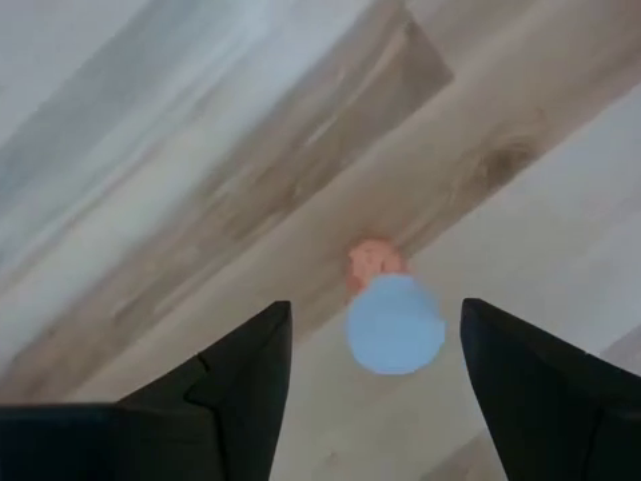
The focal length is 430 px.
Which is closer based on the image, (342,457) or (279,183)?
(279,183)

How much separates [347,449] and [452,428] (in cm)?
4.8

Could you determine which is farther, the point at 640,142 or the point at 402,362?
the point at 640,142

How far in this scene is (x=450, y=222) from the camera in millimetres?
168

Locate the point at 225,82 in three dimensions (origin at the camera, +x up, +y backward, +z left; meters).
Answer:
(0.057, -0.157, 0.034)

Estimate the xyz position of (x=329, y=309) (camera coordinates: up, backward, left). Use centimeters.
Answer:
(-2.8, -17.8, -0.4)

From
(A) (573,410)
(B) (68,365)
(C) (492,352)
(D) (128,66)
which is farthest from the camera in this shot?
(B) (68,365)

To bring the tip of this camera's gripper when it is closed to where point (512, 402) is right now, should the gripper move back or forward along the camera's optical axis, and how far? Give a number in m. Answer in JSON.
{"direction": "back", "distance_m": 0.030}

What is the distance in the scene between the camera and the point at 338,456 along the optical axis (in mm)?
196

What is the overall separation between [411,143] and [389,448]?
0.136 metres

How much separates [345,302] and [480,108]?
9.1cm

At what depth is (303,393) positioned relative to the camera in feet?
0.618

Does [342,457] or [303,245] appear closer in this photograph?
[303,245]

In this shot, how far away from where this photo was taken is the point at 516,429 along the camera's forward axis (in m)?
0.077

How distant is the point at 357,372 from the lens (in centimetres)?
18.5

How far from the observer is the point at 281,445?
0.195m

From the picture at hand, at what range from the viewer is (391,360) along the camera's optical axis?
0.115 metres

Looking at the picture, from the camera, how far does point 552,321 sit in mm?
178

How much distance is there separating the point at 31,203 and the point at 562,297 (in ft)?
0.707

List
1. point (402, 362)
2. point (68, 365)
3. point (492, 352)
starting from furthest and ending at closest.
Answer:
point (68, 365) → point (402, 362) → point (492, 352)

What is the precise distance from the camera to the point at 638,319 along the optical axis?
178 millimetres

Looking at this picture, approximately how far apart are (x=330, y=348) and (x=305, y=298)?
0.025m

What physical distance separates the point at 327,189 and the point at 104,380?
0.126 meters

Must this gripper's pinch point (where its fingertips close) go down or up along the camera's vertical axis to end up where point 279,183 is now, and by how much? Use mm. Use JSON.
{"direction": "up", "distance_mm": 42}

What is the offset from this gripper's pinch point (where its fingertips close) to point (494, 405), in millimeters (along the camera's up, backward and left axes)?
(-13, 23, -21)

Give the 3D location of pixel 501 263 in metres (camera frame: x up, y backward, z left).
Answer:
(-0.009, -0.172, -0.073)

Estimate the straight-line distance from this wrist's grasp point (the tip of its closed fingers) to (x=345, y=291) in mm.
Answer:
67
